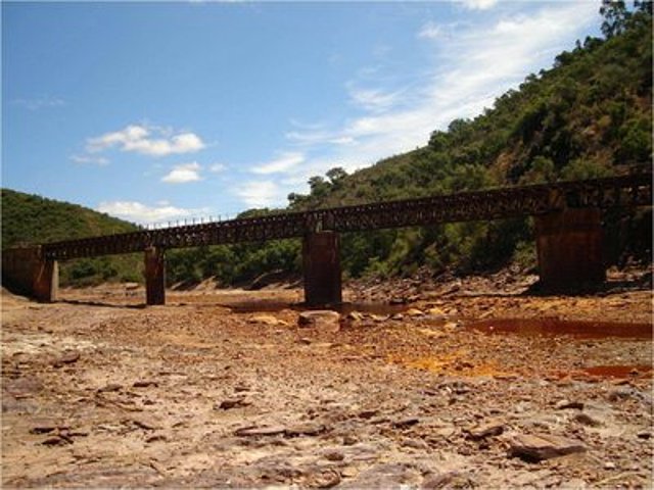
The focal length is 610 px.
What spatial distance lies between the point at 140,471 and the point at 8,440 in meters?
2.90

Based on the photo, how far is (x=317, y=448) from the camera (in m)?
8.74

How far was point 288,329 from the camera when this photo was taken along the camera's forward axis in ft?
87.5

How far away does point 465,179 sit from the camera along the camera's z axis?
6181cm

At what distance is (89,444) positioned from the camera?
367 inches

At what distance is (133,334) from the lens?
2627 centimetres

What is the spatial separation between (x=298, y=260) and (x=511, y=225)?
1278 inches

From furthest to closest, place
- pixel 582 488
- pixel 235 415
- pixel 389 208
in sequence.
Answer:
pixel 389 208 → pixel 235 415 → pixel 582 488

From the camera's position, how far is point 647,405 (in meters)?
9.93

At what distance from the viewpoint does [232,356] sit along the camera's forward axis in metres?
18.3

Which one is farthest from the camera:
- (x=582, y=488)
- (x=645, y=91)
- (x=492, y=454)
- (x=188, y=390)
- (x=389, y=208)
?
(x=645, y=91)

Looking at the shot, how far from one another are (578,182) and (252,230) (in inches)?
992

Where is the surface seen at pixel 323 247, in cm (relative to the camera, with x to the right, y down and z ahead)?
(-26, 18, 4406)

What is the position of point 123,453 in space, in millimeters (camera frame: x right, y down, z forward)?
(-2963, 3037, 8875)

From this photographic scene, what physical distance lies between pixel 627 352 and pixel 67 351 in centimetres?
1658

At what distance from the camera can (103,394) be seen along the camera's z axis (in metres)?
12.6

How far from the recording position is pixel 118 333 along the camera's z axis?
87.5 feet

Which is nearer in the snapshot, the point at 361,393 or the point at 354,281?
the point at 361,393

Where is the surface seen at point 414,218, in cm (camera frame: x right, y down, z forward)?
(607, -181, 4244)

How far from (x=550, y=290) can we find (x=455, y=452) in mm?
28876

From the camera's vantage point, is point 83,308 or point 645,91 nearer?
point 83,308

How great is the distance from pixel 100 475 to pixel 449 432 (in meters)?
4.86
